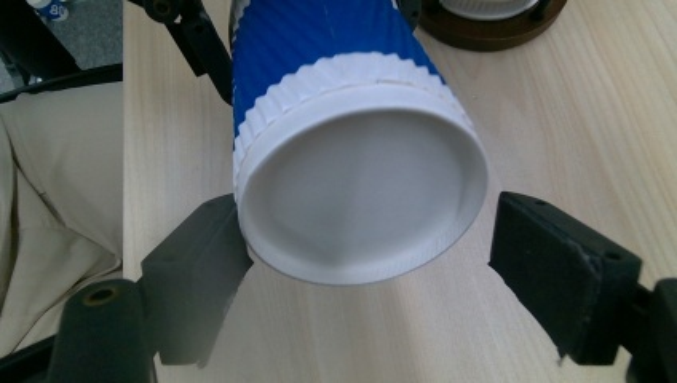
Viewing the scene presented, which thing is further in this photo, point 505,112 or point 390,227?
point 505,112

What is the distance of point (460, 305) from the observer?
0.614 feet

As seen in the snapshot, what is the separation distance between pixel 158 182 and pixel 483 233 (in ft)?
0.660

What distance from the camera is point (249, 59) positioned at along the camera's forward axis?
0.072 meters

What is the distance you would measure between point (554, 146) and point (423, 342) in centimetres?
13.9

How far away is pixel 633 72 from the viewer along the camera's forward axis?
21.6 centimetres

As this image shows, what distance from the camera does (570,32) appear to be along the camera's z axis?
22.7cm

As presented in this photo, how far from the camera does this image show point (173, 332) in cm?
7.9

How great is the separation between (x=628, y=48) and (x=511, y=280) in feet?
0.687

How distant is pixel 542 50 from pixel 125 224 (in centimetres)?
28.9

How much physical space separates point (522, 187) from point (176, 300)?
192mm

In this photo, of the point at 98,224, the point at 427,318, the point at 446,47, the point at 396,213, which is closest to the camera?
the point at 396,213

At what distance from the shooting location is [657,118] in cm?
20.6

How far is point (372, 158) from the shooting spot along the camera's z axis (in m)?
0.063

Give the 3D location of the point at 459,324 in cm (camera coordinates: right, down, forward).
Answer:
(6.5, 7.1, 18.4)

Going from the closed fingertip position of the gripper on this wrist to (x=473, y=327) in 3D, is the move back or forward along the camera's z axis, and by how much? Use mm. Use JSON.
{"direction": "forward", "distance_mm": 71}

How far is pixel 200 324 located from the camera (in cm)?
8.1

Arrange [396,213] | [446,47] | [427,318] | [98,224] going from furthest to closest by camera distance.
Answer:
1. [98,224]
2. [446,47]
3. [427,318]
4. [396,213]

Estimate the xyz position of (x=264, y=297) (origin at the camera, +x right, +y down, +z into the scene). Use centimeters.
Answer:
(-4.2, 6.1, 19.7)

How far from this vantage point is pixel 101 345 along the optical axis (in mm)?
61

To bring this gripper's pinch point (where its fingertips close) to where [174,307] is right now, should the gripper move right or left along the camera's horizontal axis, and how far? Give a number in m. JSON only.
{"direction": "left", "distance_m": 0.045}

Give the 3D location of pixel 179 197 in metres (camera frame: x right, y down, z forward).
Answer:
(-0.100, 0.004, 0.218)

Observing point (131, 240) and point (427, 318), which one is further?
point (131, 240)

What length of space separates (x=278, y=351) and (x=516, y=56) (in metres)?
0.234

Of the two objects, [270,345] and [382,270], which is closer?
[382,270]

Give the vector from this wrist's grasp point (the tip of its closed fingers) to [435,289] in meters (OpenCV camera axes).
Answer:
(0.045, 0.048, 0.078)

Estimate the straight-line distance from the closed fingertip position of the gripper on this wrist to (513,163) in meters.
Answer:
0.136
